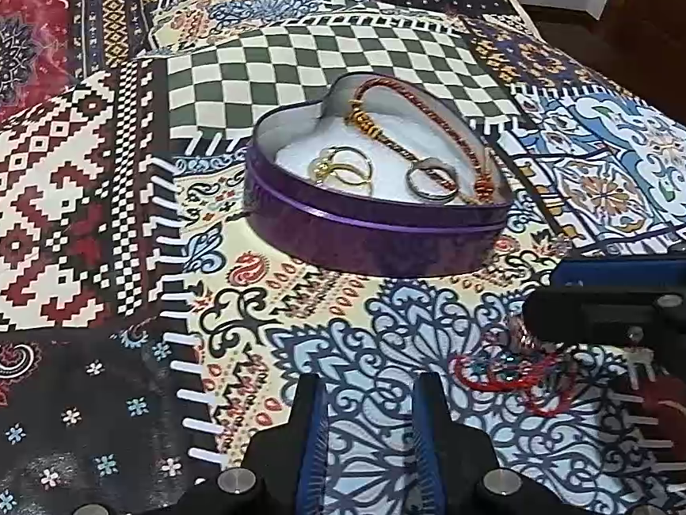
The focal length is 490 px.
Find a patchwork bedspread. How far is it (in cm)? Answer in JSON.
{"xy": [14, 231], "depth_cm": 16.5}
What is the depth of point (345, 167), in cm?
18.4
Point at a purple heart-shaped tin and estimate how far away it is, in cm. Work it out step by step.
Location: (371, 240)
Edges: (245, 159), (512, 192)
Size in pixels = √((512 - 245)² + (192 - 159)²) = 269 px
Physical size ≈ 10.0 cm
Distance = focal length × physical size / size in pixels = 490 × 10.0 / 269 = 18.2 cm
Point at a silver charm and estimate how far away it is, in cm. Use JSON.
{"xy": [510, 375], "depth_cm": 15.6}
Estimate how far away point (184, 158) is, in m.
0.203
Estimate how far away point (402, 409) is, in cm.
14.1
